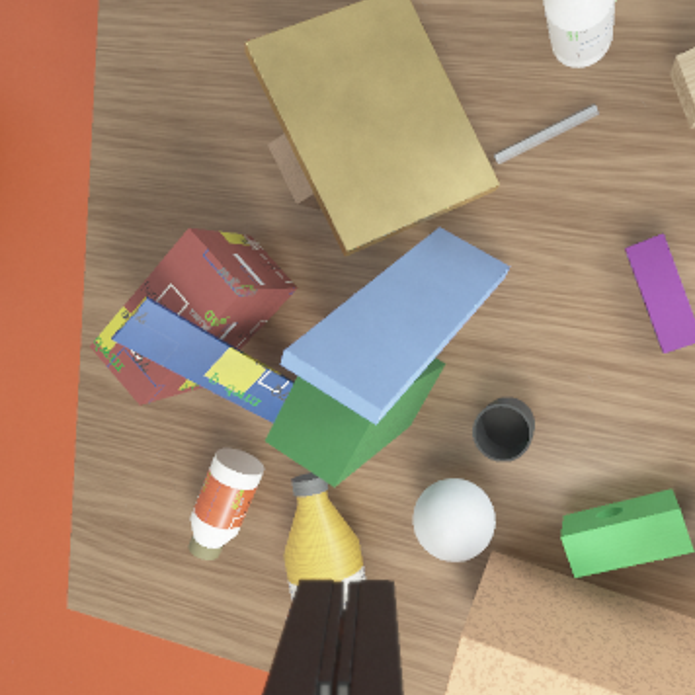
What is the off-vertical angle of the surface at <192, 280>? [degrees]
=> About 90 deg.
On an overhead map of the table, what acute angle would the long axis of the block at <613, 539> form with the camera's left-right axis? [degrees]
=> About 21 deg.
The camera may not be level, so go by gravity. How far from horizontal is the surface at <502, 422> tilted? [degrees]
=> About 0 deg.
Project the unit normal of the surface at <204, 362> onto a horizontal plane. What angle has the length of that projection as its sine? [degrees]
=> About 44 deg.
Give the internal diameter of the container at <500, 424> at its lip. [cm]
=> About 4 centimeters.
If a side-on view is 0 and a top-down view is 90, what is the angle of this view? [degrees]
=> About 70 deg.
